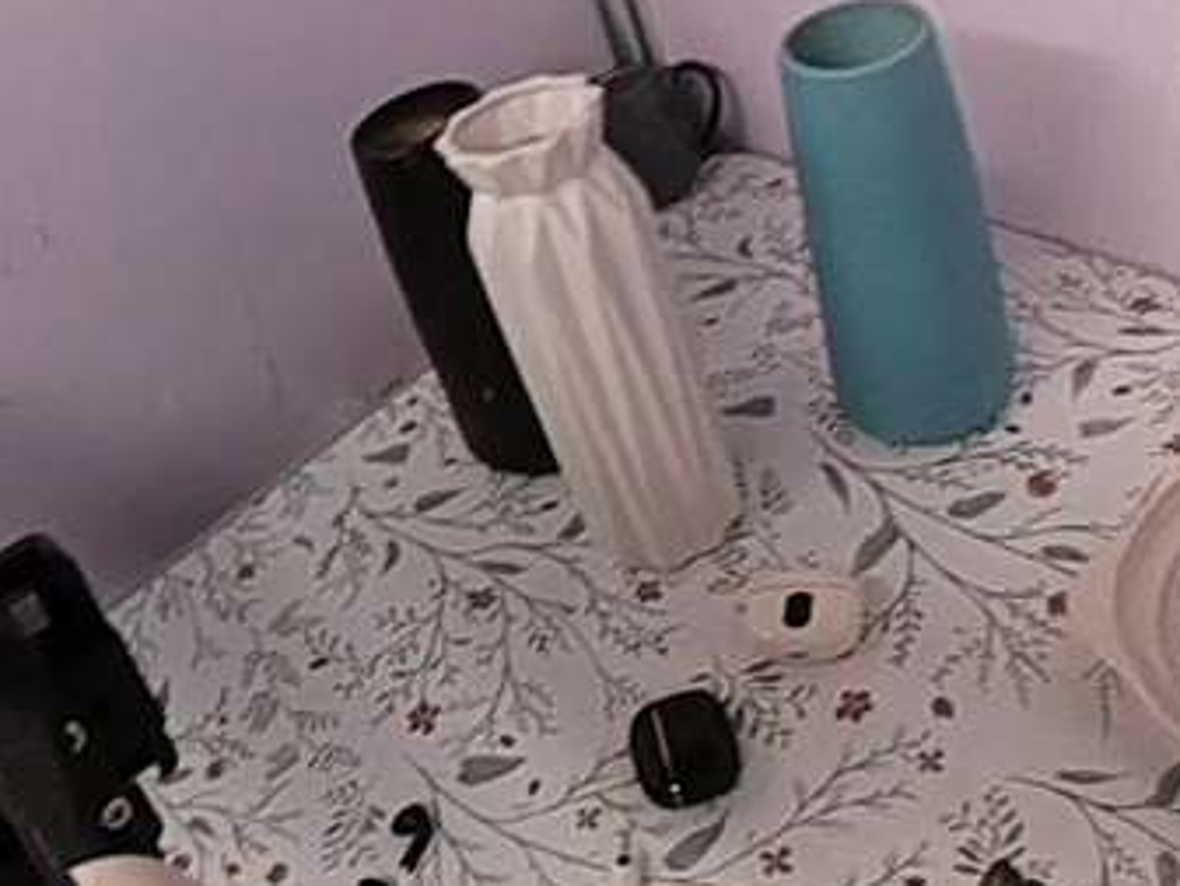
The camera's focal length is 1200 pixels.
If a robot sorting these two by position mixed up its rule and ordered them right-to-left instead of left-to-right, which comes first, the teal vase at pixel x=884, y=155 or the black cylinder at pixel x=418, y=201?
Answer: the teal vase
If a divider were set up midway between the white vase at pixel x=565, y=250 and the teal vase at pixel x=884, y=155, which compartment would the white vase at pixel x=565, y=250 end up in, from the camera's view: left or right?
Answer: left
